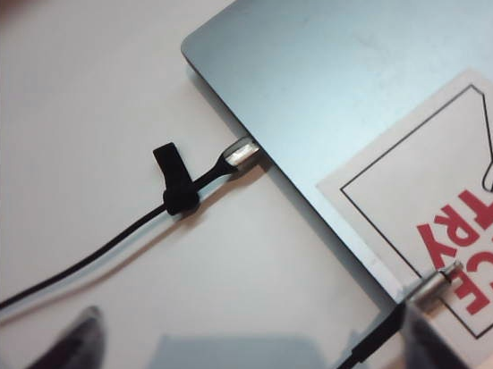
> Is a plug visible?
yep
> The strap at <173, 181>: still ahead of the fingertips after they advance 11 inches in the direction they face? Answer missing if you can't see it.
nope
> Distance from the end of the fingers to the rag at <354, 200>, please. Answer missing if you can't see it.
missing
